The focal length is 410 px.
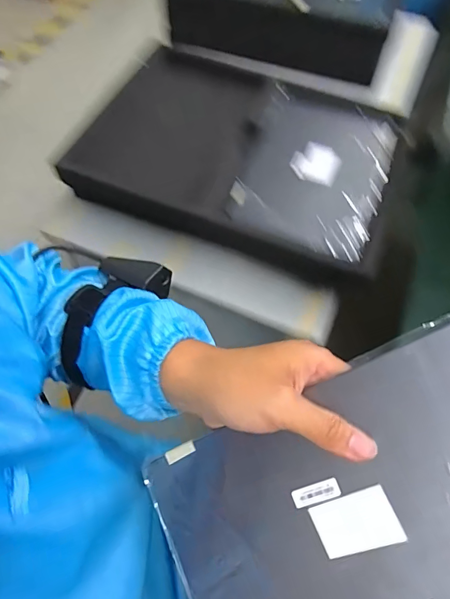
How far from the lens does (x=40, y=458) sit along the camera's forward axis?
0.26 metres

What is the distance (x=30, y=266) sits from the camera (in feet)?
1.16

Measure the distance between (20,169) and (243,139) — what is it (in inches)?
52.66

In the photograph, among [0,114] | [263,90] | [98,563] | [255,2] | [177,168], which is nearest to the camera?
[98,563]

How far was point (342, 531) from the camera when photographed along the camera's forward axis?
253 mm

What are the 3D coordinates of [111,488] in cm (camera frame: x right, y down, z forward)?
(-8.5, 14.2, 30.7)

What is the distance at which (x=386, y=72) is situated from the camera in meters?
0.74

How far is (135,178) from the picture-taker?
52.4cm

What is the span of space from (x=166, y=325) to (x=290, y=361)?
95mm

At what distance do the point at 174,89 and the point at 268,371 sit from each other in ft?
1.62

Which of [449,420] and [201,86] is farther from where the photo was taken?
[201,86]

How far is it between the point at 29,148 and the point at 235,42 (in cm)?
115.4

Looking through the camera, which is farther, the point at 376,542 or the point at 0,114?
the point at 0,114

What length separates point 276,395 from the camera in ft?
0.81

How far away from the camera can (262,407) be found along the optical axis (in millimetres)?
246

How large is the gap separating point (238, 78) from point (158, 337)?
1.628 feet

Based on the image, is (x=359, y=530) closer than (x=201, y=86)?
Yes

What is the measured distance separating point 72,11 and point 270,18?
1317mm

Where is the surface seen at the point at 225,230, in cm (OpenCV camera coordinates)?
(0.1, -8.9, 52.5)

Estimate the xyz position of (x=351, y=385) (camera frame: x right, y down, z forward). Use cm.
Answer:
(8.3, 5.6, 26.6)

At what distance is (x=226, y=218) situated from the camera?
19.53 inches

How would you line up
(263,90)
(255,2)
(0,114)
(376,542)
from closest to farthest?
(376,542), (263,90), (255,2), (0,114)

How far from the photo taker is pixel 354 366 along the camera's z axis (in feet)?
0.86
